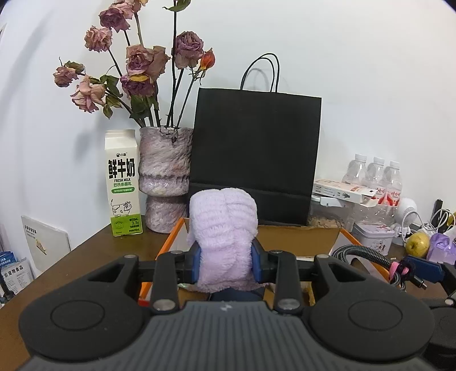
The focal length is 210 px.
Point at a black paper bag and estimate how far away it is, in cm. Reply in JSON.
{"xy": [256, 153], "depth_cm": 41.1}
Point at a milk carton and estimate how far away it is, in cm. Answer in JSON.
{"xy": [122, 182], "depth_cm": 41.2}
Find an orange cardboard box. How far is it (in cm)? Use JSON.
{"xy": [171, 238], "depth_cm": 31.1}
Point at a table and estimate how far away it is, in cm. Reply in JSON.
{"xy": [85, 256], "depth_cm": 33.4}
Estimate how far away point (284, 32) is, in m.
0.43
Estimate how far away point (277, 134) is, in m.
0.40
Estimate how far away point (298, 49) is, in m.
0.44
